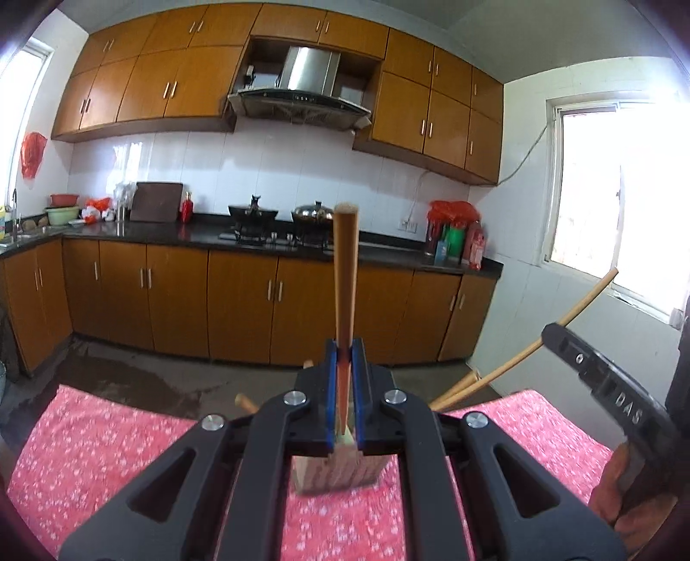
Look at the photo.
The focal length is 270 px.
[request] The grey perforated utensil holder seen at column 337, row 471 or point column 240, row 411: which one is farther away from the camera?
[reply] point column 240, row 411
[request] Camera-to-point column 350, row 129 range? In meters, please. Roughly is fine. Just the number.
[reply] 1.7
[request] quick q: point column 165, row 132 under 0.9 m from the cam?
[reply] no
[request] Could you estimate how far point column 528, row 127 is from the camera? In meters, please. Roughly is fine. Just the number.
[reply] 1.4
